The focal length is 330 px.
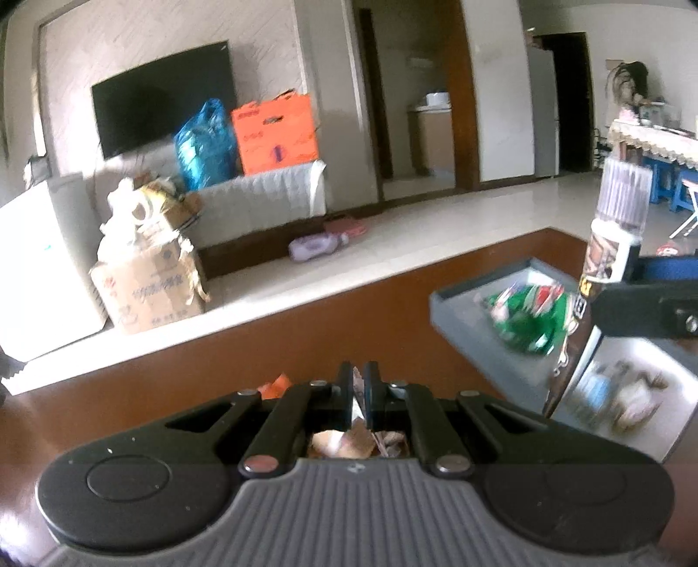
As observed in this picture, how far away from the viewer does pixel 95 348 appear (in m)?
1.23

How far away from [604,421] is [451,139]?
10.564ft

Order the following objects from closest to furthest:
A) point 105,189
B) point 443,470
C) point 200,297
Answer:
1. point 443,470
2. point 200,297
3. point 105,189

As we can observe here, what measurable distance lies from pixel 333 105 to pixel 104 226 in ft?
5.25

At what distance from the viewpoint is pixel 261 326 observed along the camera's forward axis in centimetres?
42.1

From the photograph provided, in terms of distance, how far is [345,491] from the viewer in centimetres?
4.9

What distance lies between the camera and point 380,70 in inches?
120.60

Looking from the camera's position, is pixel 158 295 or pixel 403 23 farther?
pixel 403 23

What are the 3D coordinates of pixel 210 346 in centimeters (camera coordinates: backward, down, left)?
(-39.4, 7.2, 19.6)

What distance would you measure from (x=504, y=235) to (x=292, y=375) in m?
1.78

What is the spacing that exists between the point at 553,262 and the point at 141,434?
1.838ft

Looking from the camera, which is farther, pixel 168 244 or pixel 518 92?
pixel 518 92

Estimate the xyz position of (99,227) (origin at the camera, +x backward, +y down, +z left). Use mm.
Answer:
(-1549, -418, 1660)

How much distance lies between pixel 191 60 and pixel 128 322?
1573 mm

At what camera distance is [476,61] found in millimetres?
2184

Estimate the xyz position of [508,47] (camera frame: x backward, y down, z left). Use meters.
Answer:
(-2.224, -2.414, -1.483)

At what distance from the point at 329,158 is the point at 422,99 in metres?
2.17

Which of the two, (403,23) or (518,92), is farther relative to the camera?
(403,23)

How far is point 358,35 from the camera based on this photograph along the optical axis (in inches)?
68.20

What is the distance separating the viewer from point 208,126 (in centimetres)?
143.6

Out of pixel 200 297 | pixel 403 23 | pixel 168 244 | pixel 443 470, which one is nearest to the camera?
pixel 443 470

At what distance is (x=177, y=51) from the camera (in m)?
1.39

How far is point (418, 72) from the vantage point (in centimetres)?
320.3
